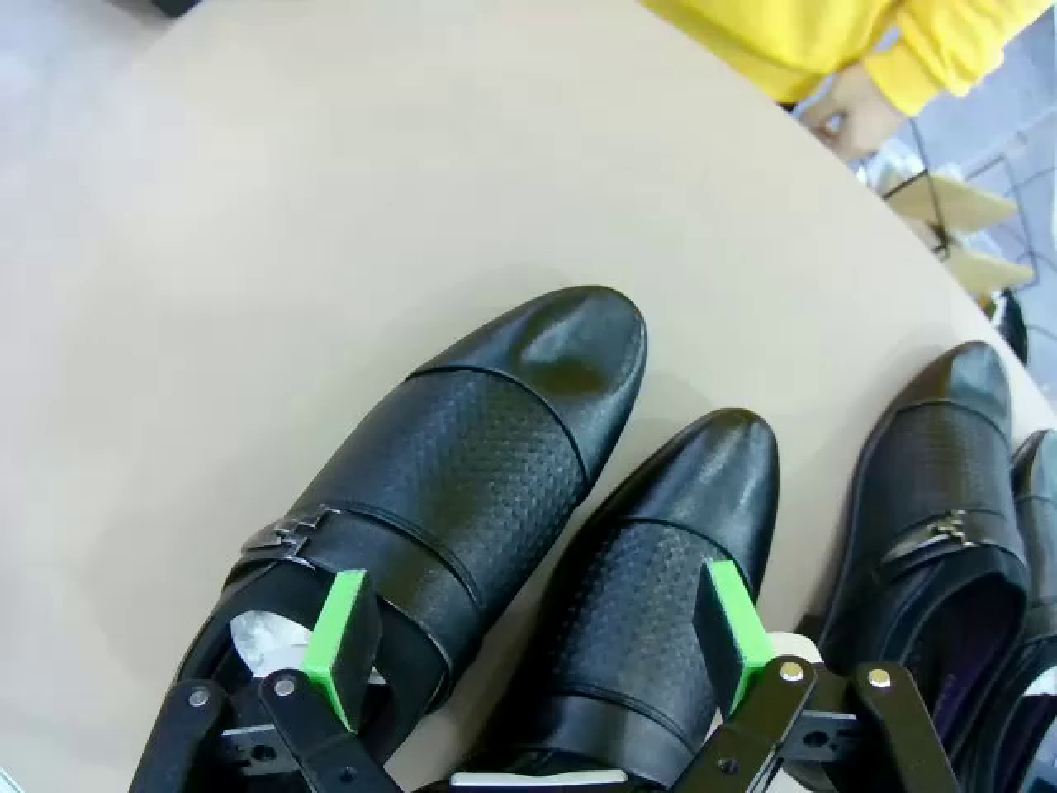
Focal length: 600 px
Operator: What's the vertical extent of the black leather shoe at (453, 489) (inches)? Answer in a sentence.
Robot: It's 4.1 inches tall.
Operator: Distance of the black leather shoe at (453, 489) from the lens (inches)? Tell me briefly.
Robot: Somewhere near 7.5 inches.
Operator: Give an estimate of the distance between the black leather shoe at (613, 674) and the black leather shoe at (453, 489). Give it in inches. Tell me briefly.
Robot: Approximately 3.4 inches.
